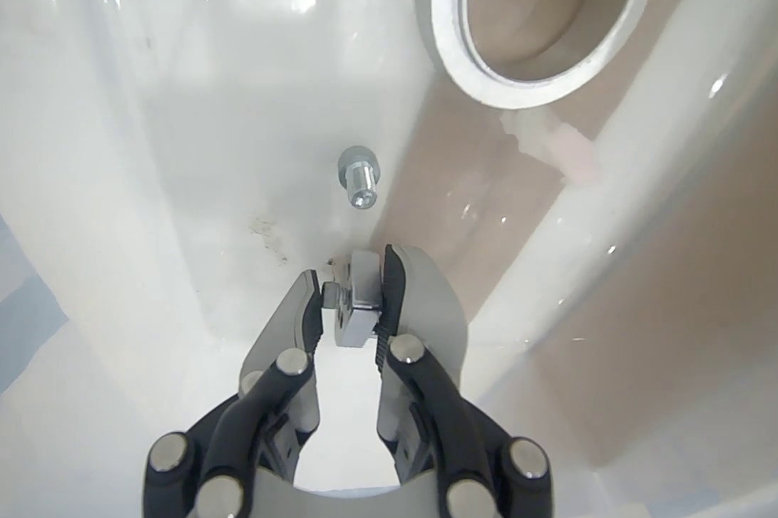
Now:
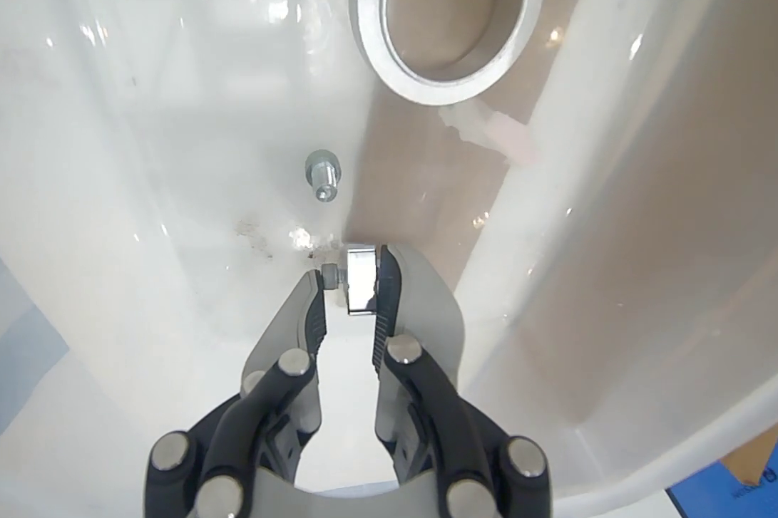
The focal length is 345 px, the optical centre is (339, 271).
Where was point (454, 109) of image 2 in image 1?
[518, 116]
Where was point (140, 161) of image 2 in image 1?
[148, 142]
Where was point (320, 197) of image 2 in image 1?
[356, 203]
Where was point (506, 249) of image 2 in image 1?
[543, 273]
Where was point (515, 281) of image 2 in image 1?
[545, 306]
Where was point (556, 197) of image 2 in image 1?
[608, 222]
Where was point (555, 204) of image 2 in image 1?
[604, 231]
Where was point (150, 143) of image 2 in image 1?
[162, 123]
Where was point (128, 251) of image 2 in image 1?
[128, 241]
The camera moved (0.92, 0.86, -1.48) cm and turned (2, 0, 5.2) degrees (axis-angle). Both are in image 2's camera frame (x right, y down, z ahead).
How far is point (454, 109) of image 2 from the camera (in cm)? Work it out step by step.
Match in image 1: (518, 116)
Lens distortion: small
Without the rotation = (518, 116) rotated by (-2, 0, -5.2) degrees = (501, 115)
Parallax in x = 501 − 454 = 47 px
Pixels from centre = 501 − 339 = 162 px
Depth = (focal length × move right − pixels from centre × move ahead) ÷ parallax = (345 × 0.92 − 162 × (-1.48)) ÷ 47 = (317.4 − (-239.76)) ÷ 47 = 557.16 ÷ 47 = 11.9 cm
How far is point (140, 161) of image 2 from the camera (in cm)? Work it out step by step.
Match in image 1: (148, 142)
Lens distortion: too large to triangulate
Depth by eye ≈ 11.4 cm
